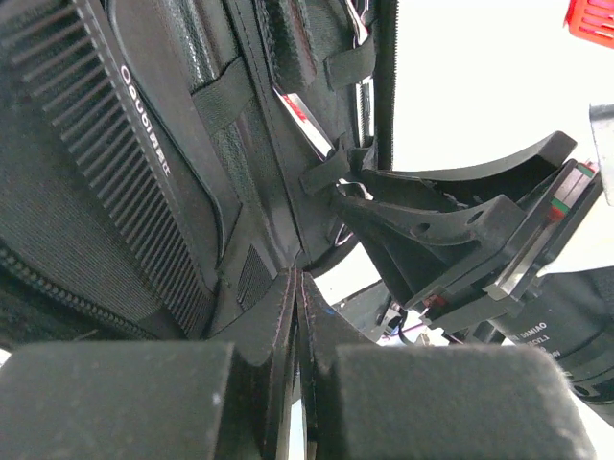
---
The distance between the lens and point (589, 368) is 157mm.
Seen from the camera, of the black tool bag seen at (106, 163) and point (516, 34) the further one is point (516, 34).
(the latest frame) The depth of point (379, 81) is 216mm.
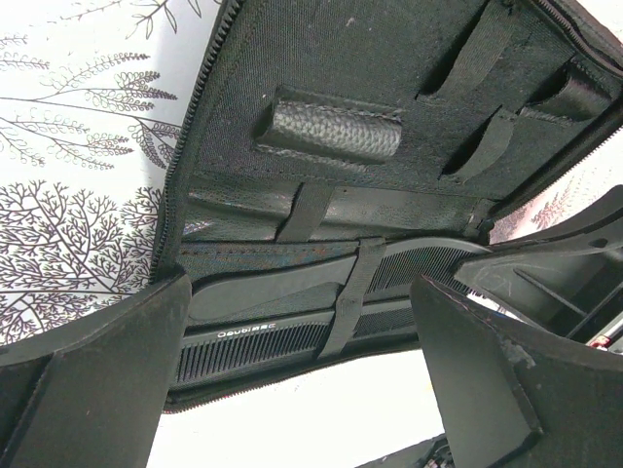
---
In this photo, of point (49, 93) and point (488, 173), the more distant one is point (488, 173).
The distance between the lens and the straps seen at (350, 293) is 207mm.
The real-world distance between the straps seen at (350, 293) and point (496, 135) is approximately 104mm.
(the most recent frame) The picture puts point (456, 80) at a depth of 132mm.
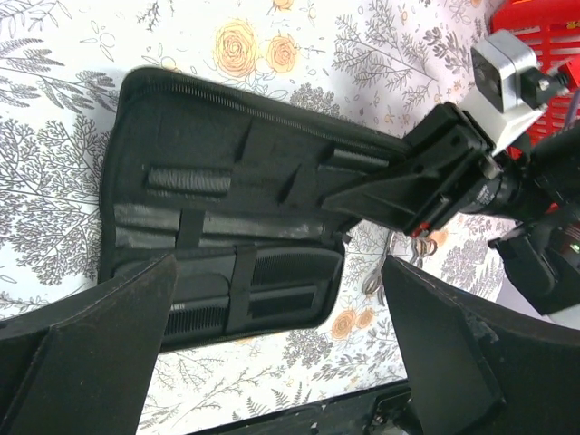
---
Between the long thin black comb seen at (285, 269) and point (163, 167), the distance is 148mm.
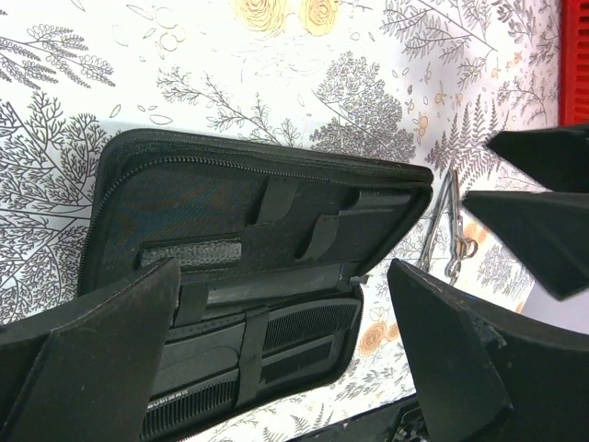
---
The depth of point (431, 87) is 292mm.
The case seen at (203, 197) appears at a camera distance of 166mm.
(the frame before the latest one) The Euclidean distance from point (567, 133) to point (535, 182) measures 45mm.
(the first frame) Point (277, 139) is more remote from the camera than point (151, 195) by 61mm.
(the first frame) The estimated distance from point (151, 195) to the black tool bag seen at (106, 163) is 19mm.
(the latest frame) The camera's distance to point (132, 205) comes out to 146mm.
